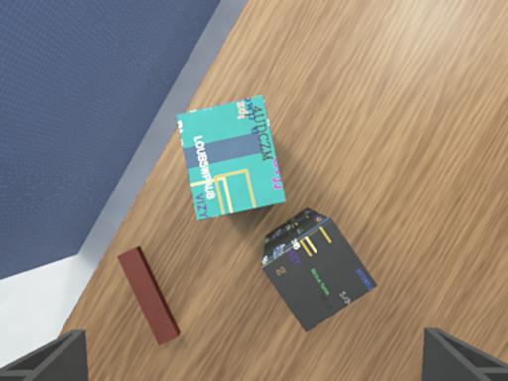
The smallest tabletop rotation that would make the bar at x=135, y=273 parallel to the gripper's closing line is 65 deg.
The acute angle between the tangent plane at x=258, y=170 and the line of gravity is 90 deg.
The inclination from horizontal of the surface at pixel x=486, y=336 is 0 deg.
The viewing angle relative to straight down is 3 deg.
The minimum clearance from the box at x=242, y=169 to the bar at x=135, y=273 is 11.5 centimeters.
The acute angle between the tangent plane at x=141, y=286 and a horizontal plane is 0 deg.
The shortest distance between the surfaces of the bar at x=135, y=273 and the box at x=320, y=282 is 15.1 centimeters.
